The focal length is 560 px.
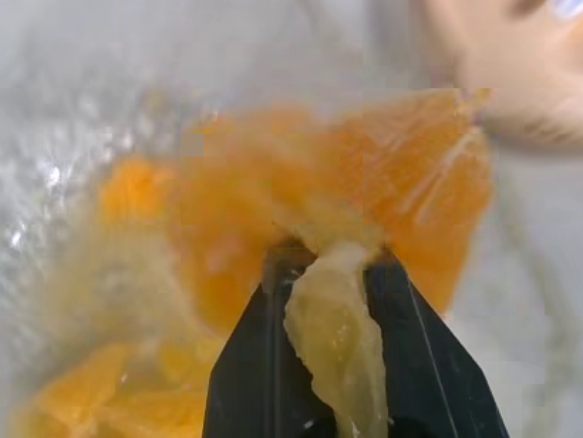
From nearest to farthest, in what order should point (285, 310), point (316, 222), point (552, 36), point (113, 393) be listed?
point (285, 310)
point (316, 222)
point (113, 393)
point (552, 36)

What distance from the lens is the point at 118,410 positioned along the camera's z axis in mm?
162

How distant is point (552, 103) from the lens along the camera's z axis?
0.726 ft

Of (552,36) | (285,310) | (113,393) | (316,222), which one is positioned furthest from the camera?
(552,36)

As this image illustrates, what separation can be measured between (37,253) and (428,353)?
0.537 feet

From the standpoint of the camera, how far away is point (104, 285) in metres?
0.184

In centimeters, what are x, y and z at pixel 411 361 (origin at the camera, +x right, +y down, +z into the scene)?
(1.4, 1.6, 6.4)

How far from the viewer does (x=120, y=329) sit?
0.179 m

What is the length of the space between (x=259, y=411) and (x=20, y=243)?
0.537 ft

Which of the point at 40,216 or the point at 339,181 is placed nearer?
the point at 339,181

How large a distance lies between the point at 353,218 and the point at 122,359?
110mm

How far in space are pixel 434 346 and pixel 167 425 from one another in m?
0.113

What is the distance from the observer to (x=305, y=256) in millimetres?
83

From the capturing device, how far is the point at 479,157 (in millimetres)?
112

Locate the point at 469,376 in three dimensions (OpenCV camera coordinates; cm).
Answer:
(2.0, 1.8, 6.5)

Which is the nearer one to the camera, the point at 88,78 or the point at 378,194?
the point at 378,194

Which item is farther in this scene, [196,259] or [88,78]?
[88,78]

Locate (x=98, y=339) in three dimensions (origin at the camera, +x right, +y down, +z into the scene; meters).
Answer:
(-0.062, 0.039, 0.179)

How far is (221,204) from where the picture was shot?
0.107 metres

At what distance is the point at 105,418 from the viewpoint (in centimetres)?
16.2

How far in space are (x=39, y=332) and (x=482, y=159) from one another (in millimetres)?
149

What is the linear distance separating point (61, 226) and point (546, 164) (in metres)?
0.188

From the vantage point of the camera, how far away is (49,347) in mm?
180
